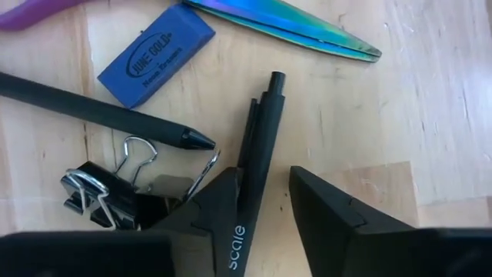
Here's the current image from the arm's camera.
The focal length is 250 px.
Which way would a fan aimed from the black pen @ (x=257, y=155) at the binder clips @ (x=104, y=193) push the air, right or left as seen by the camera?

left

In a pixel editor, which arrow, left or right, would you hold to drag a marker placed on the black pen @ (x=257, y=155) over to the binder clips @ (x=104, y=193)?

left

